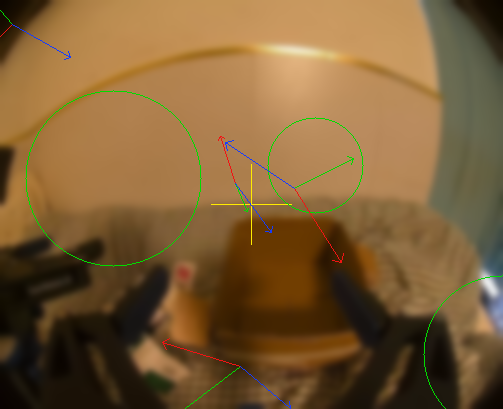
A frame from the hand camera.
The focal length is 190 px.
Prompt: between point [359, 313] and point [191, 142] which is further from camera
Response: point [191, 142]

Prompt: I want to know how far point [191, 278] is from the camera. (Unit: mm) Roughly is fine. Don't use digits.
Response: four hundred forty-nine millimetres

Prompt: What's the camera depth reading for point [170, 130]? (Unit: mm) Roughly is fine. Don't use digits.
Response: four hundred ninety-five millimetres

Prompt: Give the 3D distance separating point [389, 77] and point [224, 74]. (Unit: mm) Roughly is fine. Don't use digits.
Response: five hundred millimetres

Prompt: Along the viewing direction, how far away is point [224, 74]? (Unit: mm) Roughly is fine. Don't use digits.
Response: four hundred twenty millimetres

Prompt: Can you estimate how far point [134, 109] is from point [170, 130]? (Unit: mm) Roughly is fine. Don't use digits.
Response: one hundred fifty-two millimetres

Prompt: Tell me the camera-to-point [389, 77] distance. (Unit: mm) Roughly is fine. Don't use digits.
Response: three hundred seventy-two millimetres

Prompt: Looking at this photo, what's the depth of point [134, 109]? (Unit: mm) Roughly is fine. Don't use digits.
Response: four hundred fifty-seven millimetres

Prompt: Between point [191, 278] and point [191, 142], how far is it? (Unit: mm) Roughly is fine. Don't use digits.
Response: three hundred sixty-nine millimetres

